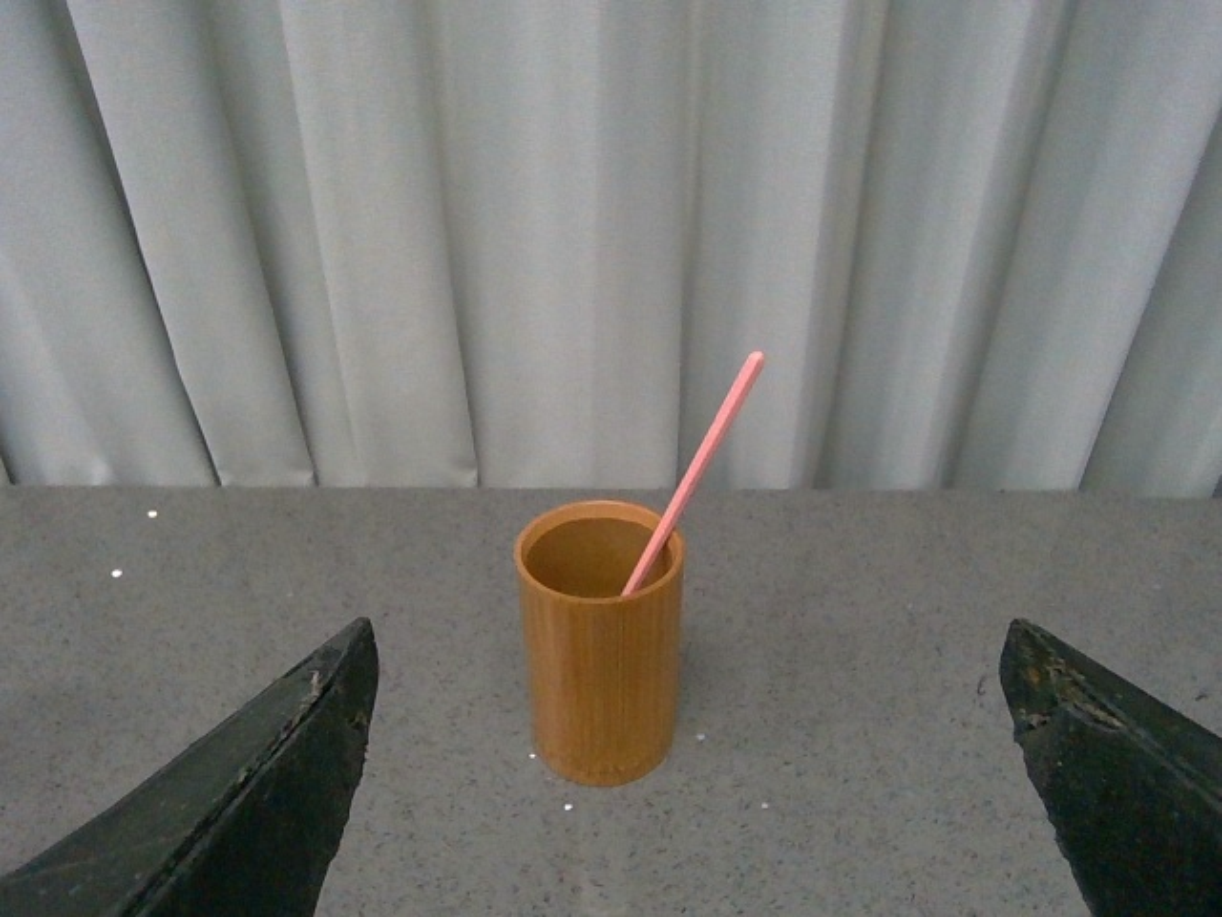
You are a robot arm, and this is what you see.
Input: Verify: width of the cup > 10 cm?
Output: Nope
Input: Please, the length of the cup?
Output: Roughly 14.9 cm
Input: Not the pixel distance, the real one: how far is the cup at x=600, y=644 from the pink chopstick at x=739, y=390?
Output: Roughly 13.5 cm
